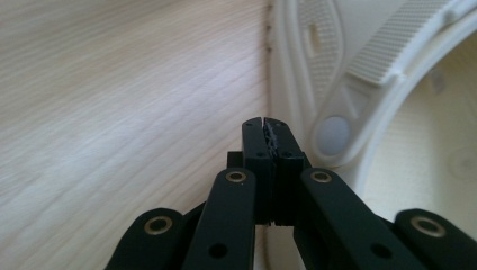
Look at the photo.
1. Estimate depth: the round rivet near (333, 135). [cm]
10
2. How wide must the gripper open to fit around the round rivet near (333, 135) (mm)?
13
